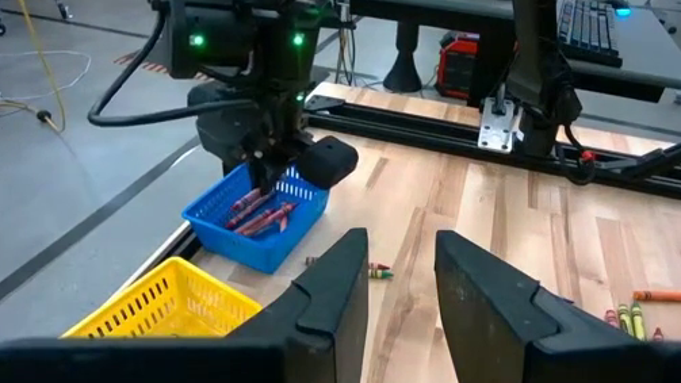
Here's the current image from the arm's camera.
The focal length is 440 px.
Question: How far does the TCP still need to travel forward to reach the level of the yellow bin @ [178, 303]?
Answer: 24.8 cm.

Question: How far does the TCP still need to travel forward to reach the level of the blue basket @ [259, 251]?
Answer: 28.6 cm.

Question: In the wrist image, what vertical offset does the yellow bin have from the end effector's pointing axis?
Answer: 20.3 cm down.

Question: Tell me which way, left or right, the TCP should go for the blue basket.
Answer: Left.

Question: From the jaws, how far left or right is the yellow bin?
Answer: 18.7 cm left.

